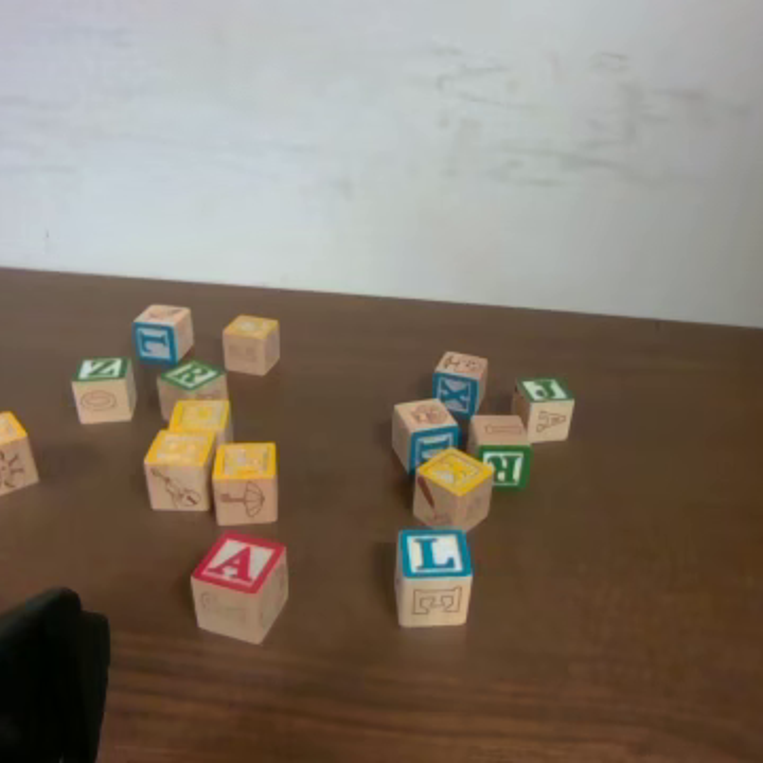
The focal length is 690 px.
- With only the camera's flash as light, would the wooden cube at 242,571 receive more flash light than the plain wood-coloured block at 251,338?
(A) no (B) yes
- (B)
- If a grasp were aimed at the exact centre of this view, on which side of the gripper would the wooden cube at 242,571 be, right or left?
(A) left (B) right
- (A)
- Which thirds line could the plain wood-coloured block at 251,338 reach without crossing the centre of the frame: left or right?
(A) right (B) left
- (B)
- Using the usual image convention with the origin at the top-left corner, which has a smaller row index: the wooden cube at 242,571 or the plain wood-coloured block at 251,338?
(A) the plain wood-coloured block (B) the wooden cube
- (A)
